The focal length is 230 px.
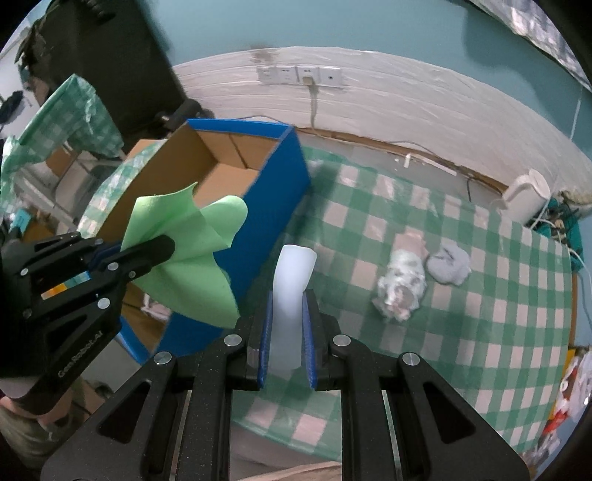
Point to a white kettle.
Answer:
(527,198)

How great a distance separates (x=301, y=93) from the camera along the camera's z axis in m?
0.77

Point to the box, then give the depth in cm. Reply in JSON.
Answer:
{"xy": [274, 192], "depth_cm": 25.7}

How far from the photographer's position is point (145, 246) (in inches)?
4.89

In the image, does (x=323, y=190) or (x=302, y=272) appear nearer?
(x=302, y=272)

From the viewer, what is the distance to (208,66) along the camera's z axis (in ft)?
2.50

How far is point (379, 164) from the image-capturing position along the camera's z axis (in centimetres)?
80.9

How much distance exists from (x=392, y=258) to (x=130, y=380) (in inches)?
11.21

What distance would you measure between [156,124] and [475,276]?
130.2cm

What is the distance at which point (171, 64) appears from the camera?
78.4cm

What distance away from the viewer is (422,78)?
19.36 inches

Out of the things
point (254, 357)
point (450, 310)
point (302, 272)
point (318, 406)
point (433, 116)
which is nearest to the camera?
point (254, 357)

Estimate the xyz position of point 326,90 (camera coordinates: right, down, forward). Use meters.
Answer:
(0.149, -0.555, 0.713)

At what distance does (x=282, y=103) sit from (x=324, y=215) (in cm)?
76.5

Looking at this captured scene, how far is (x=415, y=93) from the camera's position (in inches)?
21.79

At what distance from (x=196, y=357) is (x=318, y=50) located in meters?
0.85

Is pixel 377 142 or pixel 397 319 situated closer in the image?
pixel 397 319

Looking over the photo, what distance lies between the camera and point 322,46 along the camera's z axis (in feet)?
1.80

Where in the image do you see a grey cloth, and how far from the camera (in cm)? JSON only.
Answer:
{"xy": [450, 265], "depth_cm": 23.4}

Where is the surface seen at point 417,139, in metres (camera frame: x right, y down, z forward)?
(0.504, -0.384, 0.714)

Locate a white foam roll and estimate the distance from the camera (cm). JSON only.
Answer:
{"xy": [292, 278], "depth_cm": 11.8}
